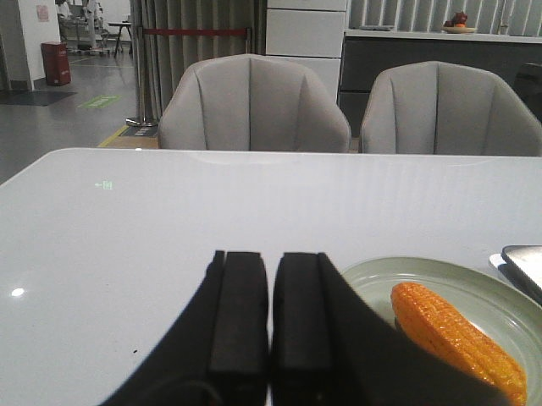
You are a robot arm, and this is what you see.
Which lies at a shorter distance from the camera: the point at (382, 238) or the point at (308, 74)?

The point at (382, 238) sits closer.

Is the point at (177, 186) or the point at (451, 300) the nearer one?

The point at (451, 300) is nearer.

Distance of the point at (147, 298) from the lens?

Estimated at 42 centimeters.

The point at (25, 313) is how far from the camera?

Depth: 39 centimeters.

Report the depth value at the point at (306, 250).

51 centimeters from the camera.

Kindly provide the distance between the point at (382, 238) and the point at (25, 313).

Roughly 41 centimeters in a straight line.

